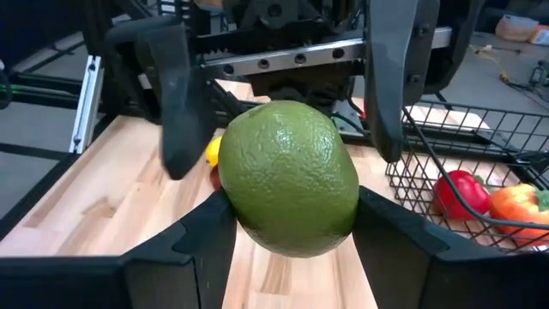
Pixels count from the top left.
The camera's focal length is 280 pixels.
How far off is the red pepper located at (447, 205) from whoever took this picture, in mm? 377 mm
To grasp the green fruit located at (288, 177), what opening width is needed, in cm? 3.9 cm
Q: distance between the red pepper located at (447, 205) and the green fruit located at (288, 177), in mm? 383 mm
